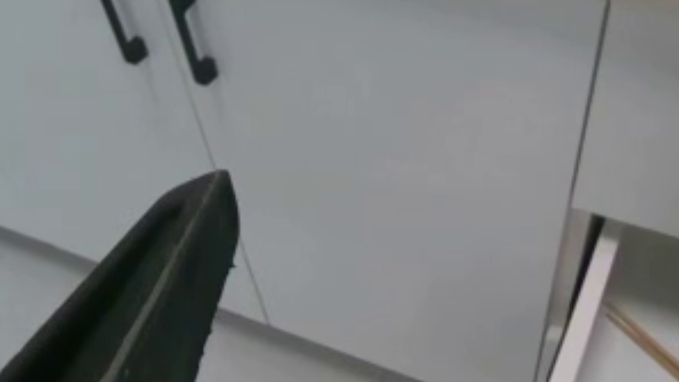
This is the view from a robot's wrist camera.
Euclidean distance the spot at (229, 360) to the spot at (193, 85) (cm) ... 50.9
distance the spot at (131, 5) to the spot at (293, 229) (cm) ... 27.7
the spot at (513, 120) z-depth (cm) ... 57.6
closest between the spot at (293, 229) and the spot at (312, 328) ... spot at (293, 229)
